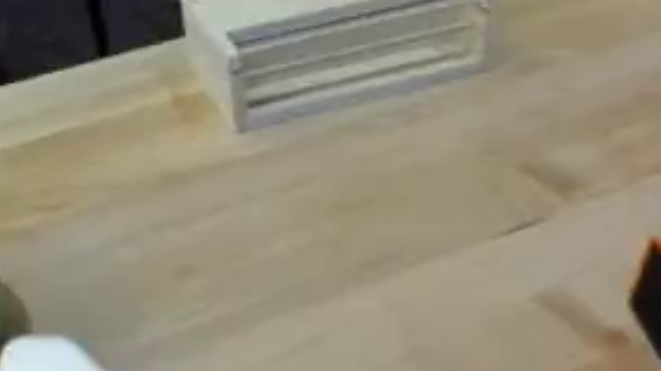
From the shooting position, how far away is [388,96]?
0.581 m

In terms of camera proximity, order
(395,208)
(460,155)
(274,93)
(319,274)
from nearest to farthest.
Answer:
(319,274)
(395,208)
(460,155)
(274,93)

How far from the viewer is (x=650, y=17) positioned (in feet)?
2.168

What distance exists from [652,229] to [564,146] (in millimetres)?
85

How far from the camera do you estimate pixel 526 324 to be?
0.409 meters

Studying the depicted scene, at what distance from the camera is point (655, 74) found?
1.945 feet

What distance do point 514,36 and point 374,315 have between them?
30.6cm

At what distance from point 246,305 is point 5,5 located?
2816 mm

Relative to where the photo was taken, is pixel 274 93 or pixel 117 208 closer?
pixel 117 208

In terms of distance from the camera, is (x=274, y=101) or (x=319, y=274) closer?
(x=319, y=274)

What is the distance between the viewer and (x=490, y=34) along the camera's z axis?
65.0cm

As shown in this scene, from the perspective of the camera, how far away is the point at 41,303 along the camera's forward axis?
16.77 inches

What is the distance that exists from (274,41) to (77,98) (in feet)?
0.491

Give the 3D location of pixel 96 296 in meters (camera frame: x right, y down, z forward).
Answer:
(-0.119, 0.056, 0.429)

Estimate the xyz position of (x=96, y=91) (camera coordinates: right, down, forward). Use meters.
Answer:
(-0.166, -0.067, 0.604)

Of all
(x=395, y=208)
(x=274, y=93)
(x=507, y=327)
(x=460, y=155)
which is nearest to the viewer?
(x=507, y=327)

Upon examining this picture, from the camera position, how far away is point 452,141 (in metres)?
0.537

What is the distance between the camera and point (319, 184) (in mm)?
504

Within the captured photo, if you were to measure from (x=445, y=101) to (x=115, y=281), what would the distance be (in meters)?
0.252

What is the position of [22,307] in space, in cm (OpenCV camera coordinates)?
(-15.6, 6.2, 42.3)

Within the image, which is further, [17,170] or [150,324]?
[17,170]

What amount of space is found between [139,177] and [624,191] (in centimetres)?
27.5

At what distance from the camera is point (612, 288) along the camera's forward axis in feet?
1.402
